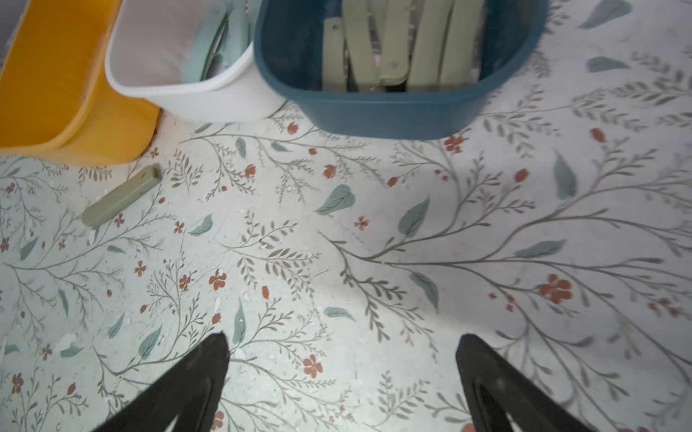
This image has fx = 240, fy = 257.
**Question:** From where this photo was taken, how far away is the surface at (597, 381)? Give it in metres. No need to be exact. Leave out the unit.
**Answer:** 0.13

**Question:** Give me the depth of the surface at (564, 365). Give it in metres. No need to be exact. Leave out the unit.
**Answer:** 0.14

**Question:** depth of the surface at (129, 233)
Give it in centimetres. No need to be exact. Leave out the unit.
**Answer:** 25

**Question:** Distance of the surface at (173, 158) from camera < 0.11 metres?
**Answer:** No

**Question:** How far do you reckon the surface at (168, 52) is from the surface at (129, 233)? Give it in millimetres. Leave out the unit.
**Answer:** 179

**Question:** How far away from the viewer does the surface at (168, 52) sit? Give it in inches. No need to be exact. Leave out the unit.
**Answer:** 10

